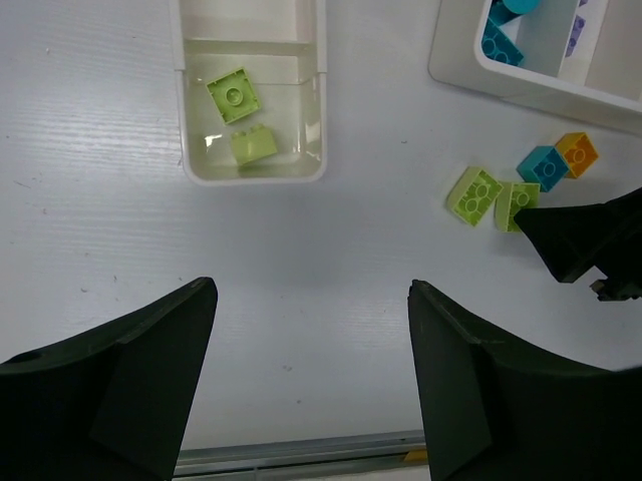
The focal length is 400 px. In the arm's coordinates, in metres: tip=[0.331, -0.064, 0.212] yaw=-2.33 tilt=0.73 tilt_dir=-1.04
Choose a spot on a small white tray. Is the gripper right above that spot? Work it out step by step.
Small white tray: pixel (271, 37)
Going straight down, the gripper lands at: (258, 221)
Offset right in the image ≈ 0.012 m
Offset up in the image ≈ 0.146 m
Image right, in the arm's axes = (cos(yaw), sin(yaw)) = (cos(-2.33), sin(-2.33)) = (-0.688, -0.725)
Image up, in the arm's axes = (-sin(yaw), cos(yaw)) = (0.725, -0.688)
Move = offset right × image right + offset up × image up = 0.012 × (-0.688, -0.725) + 0.146 × (0.725, -0.688) = (0.098, -0.109) m
Target = tip + move = (0.331, -0.064) + (0.098, -0.109) = (0.429, -0.173) m
Length of the move = √(0.098² + (-0.109)²) = 0.147 m
Lined up (within 0.02 m)? 0.147 ≥ 0.02, so no
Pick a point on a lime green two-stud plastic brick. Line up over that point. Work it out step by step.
Lime green two-stud plastic brick: pixel (471, 199)
Going straight down, the gripper lands at: (258, 221)
Offset right in the image ≈ 0.191 m
Offset up in the image ≈ 0.019 m
Image right, in the arm's axes = (cos(yaw), sin(yaw)) = (cos(-2.33), sin(-2.33)) = (-0.688, -0.725)
Image up, in the arm's axes = (-sin(yaw), cos(yaw)) = (0.725, -0.688)
Move = offset right × image right + offset up × image up = 0.191 × (-0.688, -0.725) + 0.019 × (0.725, -0.688) = (-0.118, -0.152) m
Target = tip + move = (0.331, -0.064) + (-0.118, -0.152) = (0.213, -0.216) m
Length of the move = √((-0.118)² + (-0.152)²) = 0.192 m
Lined up before the move (within 0.02 m)? 0.192 ≥ 0.02, so no
